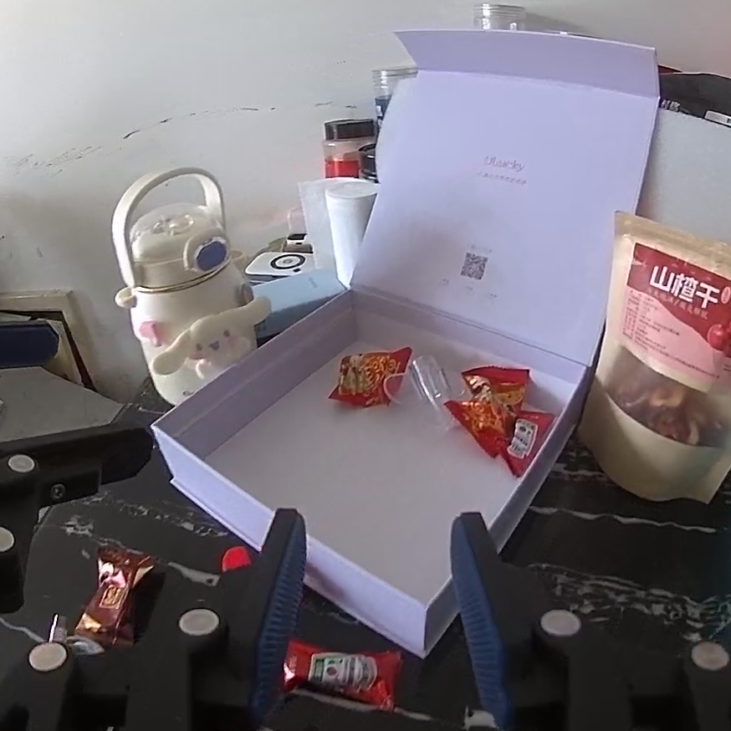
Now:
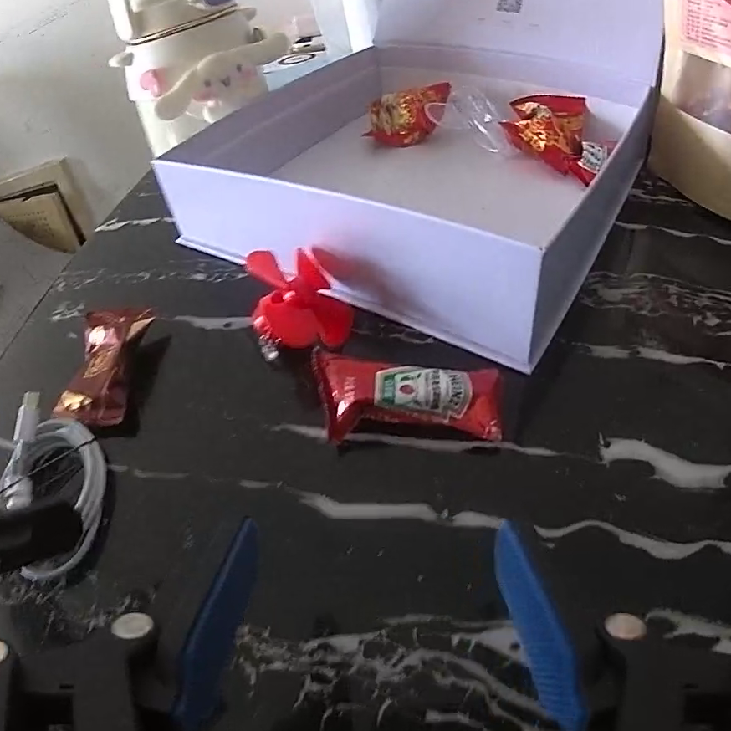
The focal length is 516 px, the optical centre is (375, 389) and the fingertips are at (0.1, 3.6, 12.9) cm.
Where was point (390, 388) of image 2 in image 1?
[320, 669]
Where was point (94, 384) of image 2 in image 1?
[108, 616]
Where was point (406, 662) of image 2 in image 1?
out of view
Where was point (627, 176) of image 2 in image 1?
[548, 464]
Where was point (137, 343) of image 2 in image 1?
[140, 584]
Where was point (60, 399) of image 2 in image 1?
[81, 620]
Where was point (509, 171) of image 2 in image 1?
[449, 449]
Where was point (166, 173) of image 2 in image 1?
[162, 442]
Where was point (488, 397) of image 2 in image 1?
[387, 679]
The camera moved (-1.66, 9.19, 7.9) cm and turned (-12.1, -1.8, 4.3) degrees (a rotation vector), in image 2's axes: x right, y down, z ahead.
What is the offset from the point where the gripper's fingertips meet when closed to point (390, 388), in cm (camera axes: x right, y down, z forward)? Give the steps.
Match in image 1: (320, 669)
Lens distortion: too large to triangulate
Depth ~ 18.1 cm
Right of the camera = (x - centre x) * depth / focal length = (390 - 375) * 18.1 / 516 = 0.5 cm
Down from the camera = (y - centre y) * depth / focal length = (388 - 389) * 18.1 / 516 = 0.0 cm
Offset = (right, down, depth) - fingertips = (0.5, 0.0, 18.1) - (0.1, 3.6, 12.9) = (0.4, -3.6, 5.2) cm
Between the fingers? no
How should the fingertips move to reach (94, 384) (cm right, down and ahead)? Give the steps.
Match in image 1: (108, 616)
Lens distortion: too large to triangulate
Depth ~ 20.5 cm
Right of the camera ~ -12.5 cm
Down from the camera ~ -0.2 cm
Offset = (right, down, depth) - fingertips = (-12.5, -0.2, 20.5) - (0.1, 3.6, 12.9) = (-12.6, -3.8, 7.6) cm
Between the fingers? no
